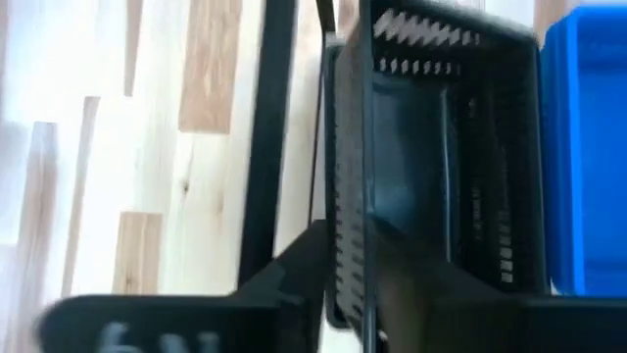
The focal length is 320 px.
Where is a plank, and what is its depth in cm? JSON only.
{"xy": [199, 86], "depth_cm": 28.0}
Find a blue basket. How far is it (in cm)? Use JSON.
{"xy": [584, 53], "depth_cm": 20.2}
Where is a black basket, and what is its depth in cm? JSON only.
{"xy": [434, 141], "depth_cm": 19.9}
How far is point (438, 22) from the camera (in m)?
0.153
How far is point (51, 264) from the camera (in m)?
0.273
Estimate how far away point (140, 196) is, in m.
0.275
